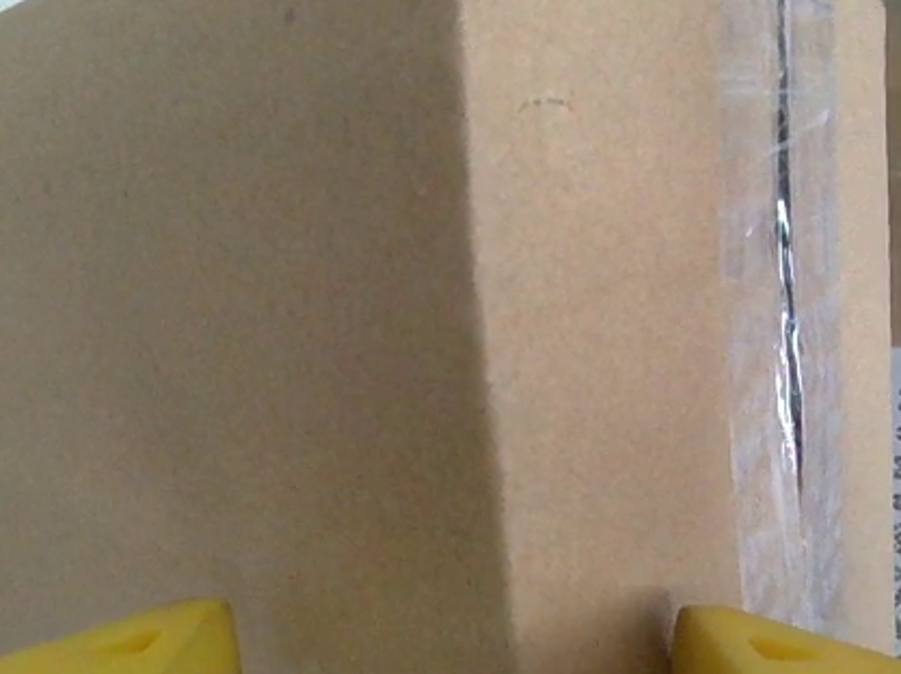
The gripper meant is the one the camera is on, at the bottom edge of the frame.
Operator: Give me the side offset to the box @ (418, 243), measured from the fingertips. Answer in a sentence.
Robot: Relative to the jaws, the side-to-side position of the box @ (418, 243) is 0.3 cm left.
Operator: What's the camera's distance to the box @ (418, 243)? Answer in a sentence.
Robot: The box @ (418, 243) is at a depth of 7.0 cm.
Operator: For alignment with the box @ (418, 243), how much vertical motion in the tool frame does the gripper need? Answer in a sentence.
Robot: Aligning the fingers with the box @ (418, 243), as seen in the wrist camera, takes a vertical move of 4.8 cm up.
